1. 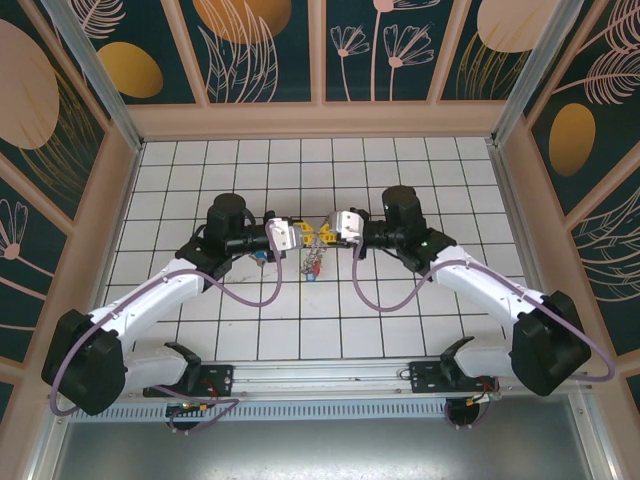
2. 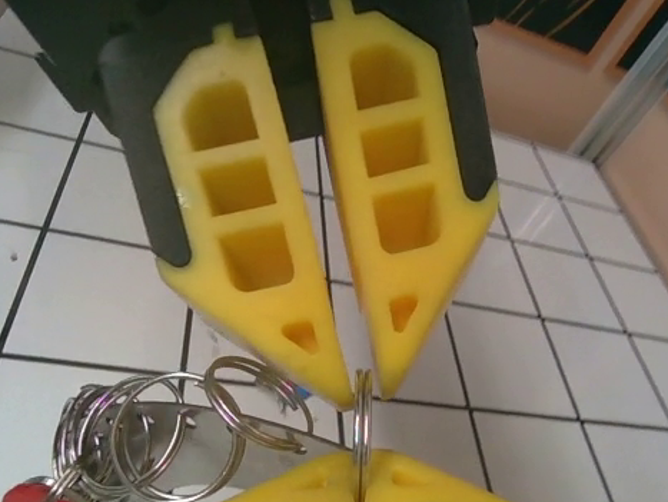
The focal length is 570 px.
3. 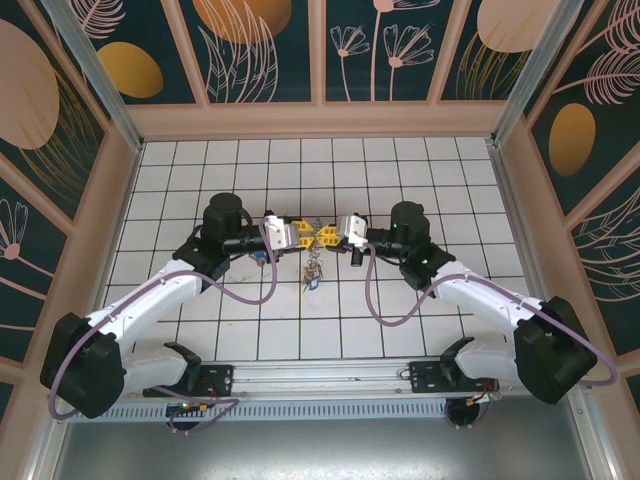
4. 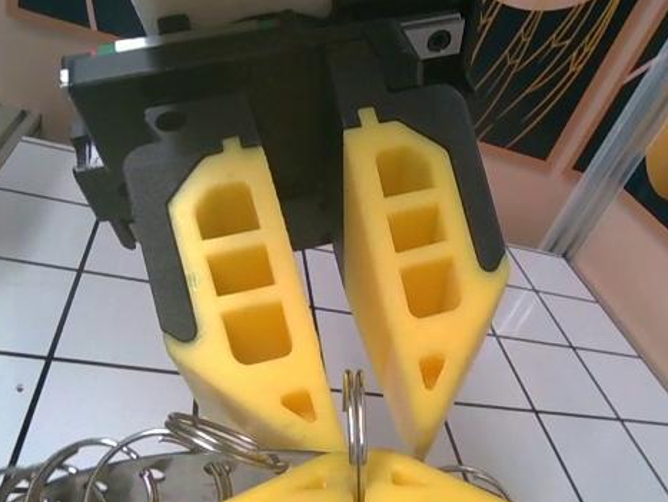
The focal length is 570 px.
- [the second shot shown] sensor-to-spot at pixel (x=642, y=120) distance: 75 centimeters
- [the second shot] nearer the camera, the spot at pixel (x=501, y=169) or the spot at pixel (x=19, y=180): the spot at pixel (x=19, y=180)
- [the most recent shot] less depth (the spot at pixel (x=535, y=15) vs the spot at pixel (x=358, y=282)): the spot at pixel (x=358, y=282)
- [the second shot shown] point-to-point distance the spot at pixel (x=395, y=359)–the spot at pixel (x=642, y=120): 80 centimeters
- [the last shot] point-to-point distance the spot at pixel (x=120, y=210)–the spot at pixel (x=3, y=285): 34 centimeters
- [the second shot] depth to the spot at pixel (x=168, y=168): 9 centimeters
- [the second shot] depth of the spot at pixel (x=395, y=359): 9 centimeters
